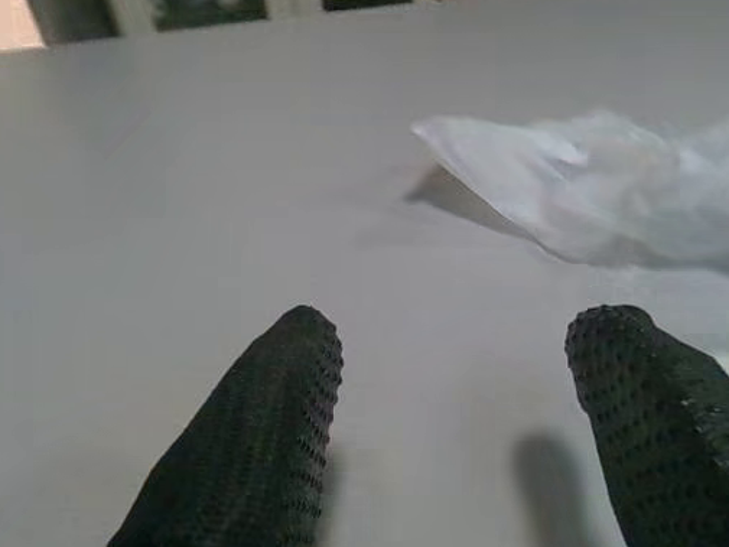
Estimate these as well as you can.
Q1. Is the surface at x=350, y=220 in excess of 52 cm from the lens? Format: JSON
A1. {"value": false}

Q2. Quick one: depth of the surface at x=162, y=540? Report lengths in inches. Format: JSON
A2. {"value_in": 2.3}

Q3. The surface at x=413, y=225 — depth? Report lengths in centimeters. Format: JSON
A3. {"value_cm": 20.7}

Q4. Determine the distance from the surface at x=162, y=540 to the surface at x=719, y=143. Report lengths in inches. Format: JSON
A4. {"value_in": 7.9}

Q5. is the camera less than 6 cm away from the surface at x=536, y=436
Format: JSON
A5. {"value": false}

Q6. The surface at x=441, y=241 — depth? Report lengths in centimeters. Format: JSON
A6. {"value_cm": 19.7}

